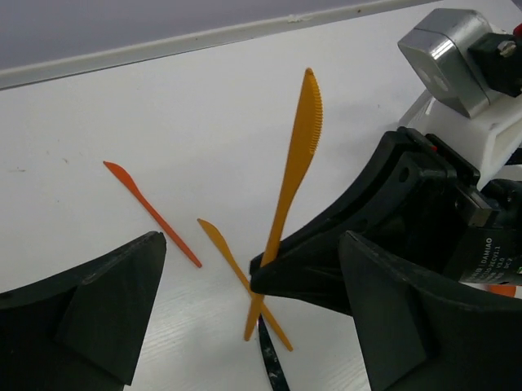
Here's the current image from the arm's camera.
How much farther forward along the tool axis is the orange knife at (240,272) than the fingertips?
91 millimeters
Is the gap between the fingertips and the red-orange knife at (151,213) smaller than 400 millimeters? (yes/no)
yes
How far must the arm move sideways so the gripper is aligned with the orange knife at (240,272)?
21 millimeters to the left
whats the distance gripper tips -> the dark knife at (273,367)
260 millimeters
